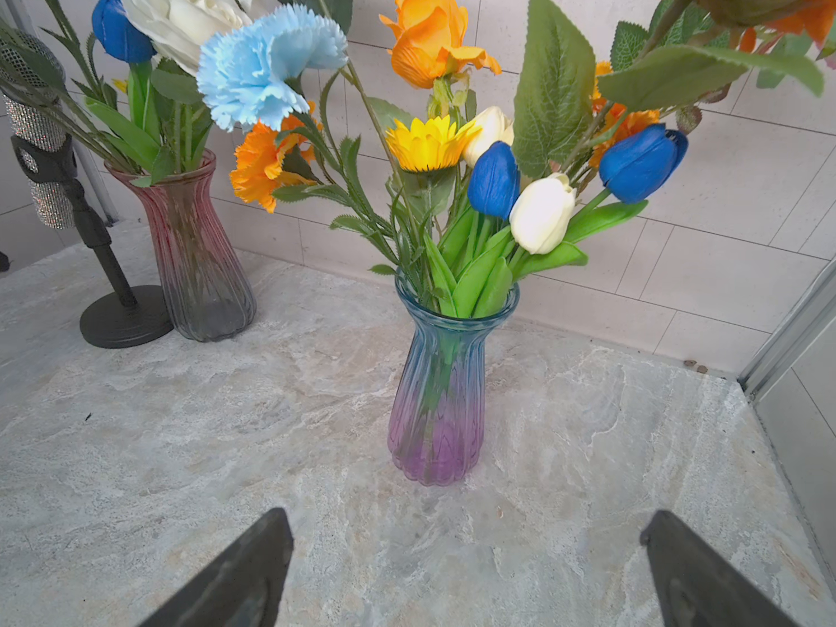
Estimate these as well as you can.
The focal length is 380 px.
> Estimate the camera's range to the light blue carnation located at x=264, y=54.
16.9 centimetres.
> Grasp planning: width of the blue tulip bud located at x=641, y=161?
3.0 centimetres.
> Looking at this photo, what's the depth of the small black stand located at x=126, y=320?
50.1 centimetres.
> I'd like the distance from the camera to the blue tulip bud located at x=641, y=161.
19.9 centimetres.
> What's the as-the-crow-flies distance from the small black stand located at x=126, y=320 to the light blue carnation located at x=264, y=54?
50.8 centimetres.
